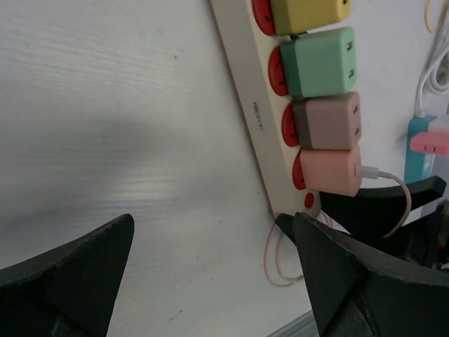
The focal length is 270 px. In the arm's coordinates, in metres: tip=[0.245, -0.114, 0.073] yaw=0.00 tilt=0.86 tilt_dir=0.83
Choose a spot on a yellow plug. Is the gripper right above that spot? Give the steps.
Yellow plug: at (297, 17)
Spot straight below the gripper: (160, 186)
Gap right in the picture ≈ 0.076 m
Gap up in the picture ≈ 0.113 m
Picture right, in the arm's axes = (cos(yaw), sin(yaw)) = (cos(0.00), sin(0.00)) = (1.000, 0.000)
Picture up, in the arm's axes = (-sin(yaw), cos(yaw)) = (0.000, 1.000)
Move = gap right × picture right + gap up × picture up = 0.076 × (1.000, 0.000) + 0.113 × (0.000, 1.000) = (0.076, 0.113) m
New position = tip + move = (0.245, -0.114) + (0.076, 0.113) = (0.321, -0.001) m
Distance to move = √(0.076² + 0.113²) = 0.136 m
Lined up (within 0.02 m)? 0.136 ≥ 0.02, so no
